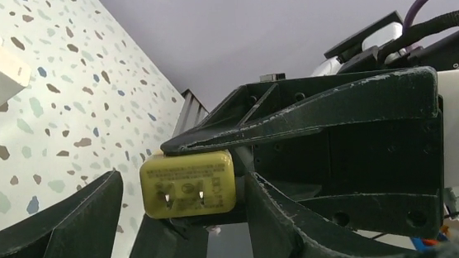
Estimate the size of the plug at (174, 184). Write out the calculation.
Actual size: about 4.0 cm
Opposite edges: (142, 187), (234, 180)
Size in pixels = sqrt((234 - 142)^2 + (187 - 180)^2) = 92 px
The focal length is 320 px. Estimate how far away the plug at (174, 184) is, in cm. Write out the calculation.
Distance from the camera = focal length * actual size / size in pixels = 320 * 4.0 / 92 = 13.9 cm
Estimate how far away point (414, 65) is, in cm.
21.1
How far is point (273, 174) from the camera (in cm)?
20.1
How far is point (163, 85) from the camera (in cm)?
69.1
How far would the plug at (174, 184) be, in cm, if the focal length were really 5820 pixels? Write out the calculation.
Distance from the camera = focal length * actual size / size in pixels = 5820 * 4.0 / 92 = 253.0 cm
